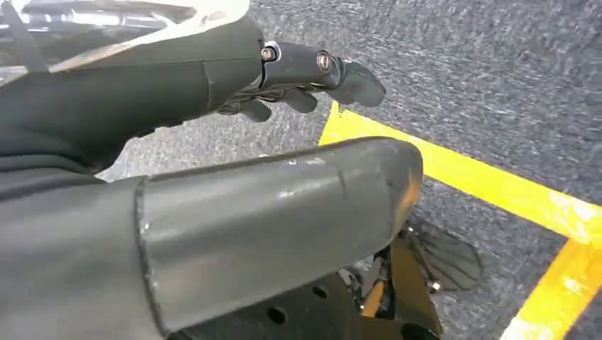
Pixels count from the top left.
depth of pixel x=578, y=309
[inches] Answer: The depth is 18.4 in.
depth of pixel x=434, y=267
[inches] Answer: The depth is 22.4 in.
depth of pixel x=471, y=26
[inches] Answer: The depth is 22.9 in.
